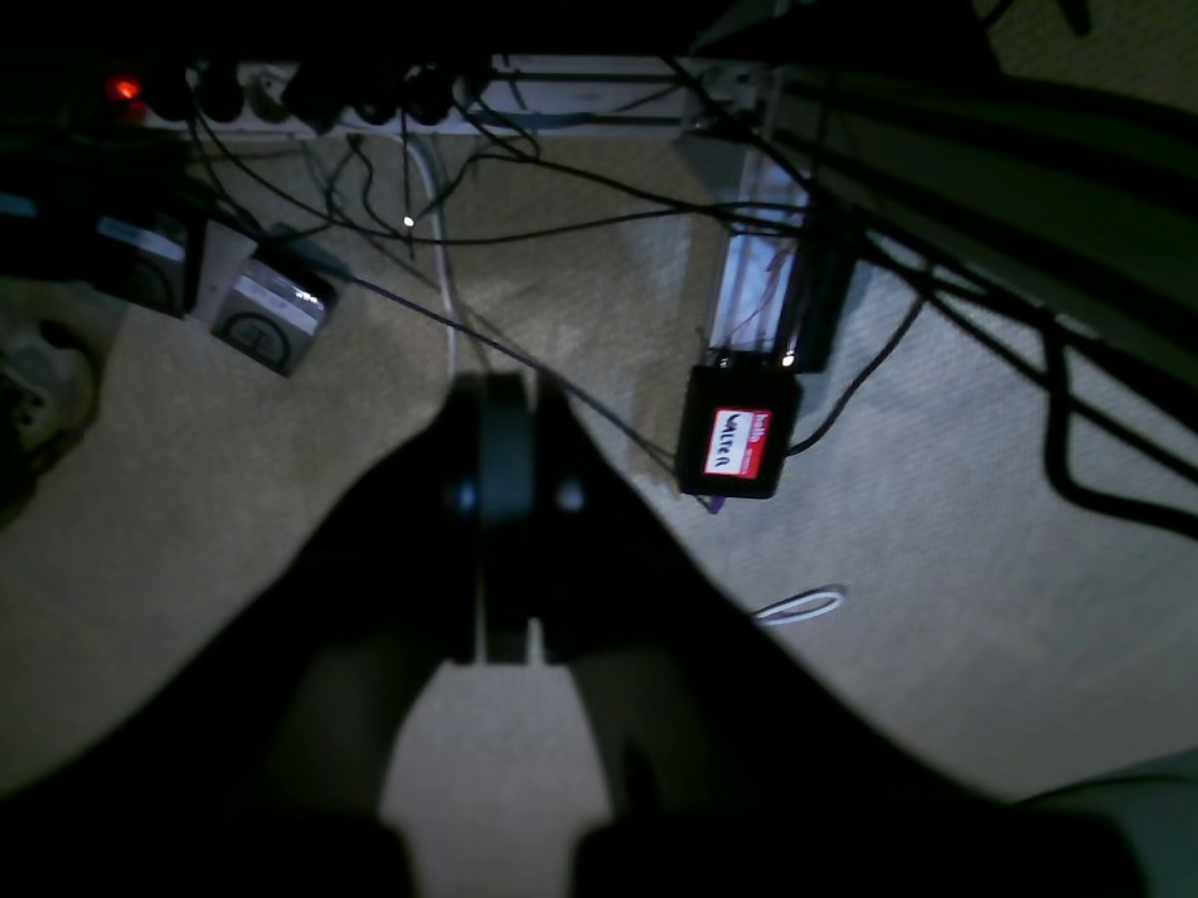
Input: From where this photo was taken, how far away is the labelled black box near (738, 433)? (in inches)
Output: About 22.8 in
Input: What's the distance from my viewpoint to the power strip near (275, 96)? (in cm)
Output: About 47.8 cm
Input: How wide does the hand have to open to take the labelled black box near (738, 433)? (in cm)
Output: About 9.1 cm
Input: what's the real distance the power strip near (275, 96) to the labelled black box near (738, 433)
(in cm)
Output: About 44.0 cm
